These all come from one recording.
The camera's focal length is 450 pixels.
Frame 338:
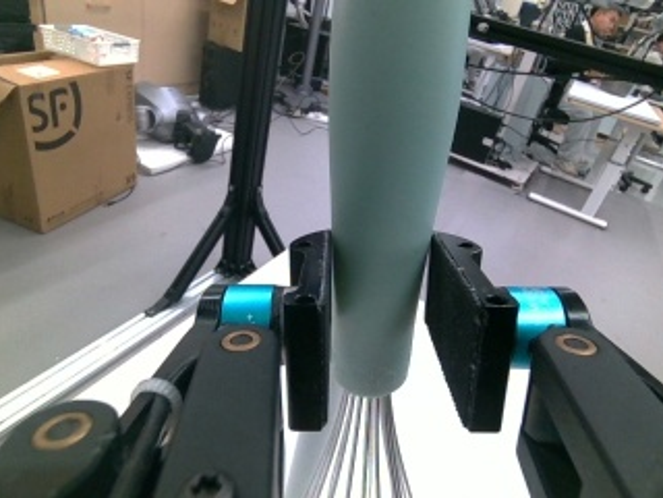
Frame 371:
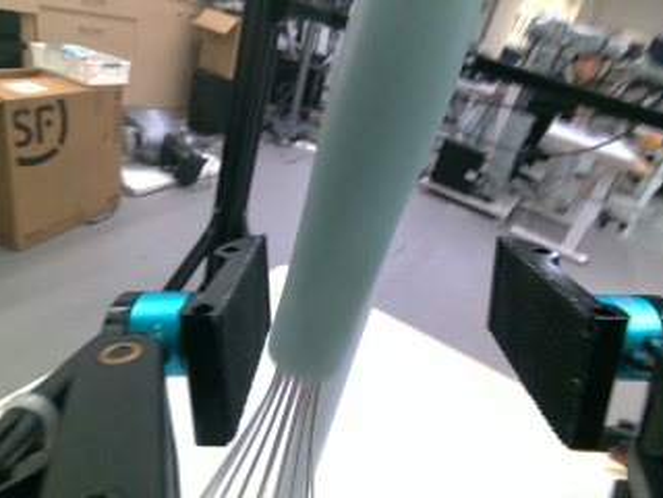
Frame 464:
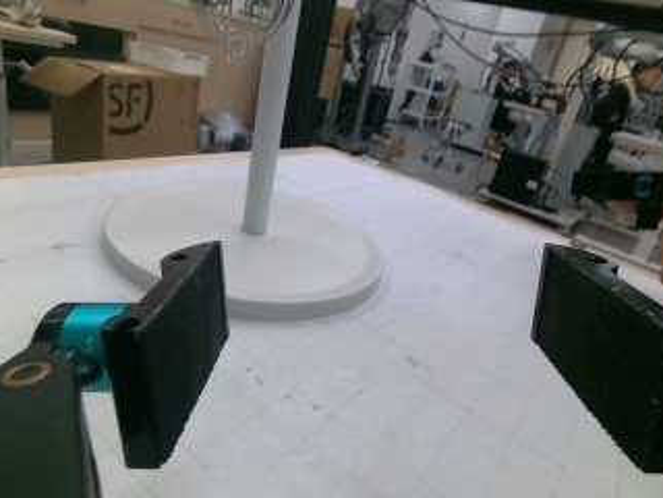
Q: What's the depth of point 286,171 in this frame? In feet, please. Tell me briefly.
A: 1.8 ft from the camera.
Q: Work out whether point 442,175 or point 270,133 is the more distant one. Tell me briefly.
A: Point 442,175 is further away.
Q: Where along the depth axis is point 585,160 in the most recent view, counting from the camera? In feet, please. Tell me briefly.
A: Roughly 10.8 ft from the viewpoint.
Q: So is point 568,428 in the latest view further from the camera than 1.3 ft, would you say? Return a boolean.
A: false
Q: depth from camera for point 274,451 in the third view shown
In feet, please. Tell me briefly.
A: Roughly 0.6 ft from the viewpoint.
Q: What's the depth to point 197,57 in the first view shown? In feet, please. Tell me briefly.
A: The camera is 10.1 ft from point 197,57 in the first view shown.
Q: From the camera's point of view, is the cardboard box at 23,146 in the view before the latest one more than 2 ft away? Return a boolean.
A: true
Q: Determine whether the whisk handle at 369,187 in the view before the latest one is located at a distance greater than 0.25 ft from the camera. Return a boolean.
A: true
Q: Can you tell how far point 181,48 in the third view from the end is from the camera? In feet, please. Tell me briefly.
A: Point 181,48 in the third view from the end sits about 9.6 ft away.
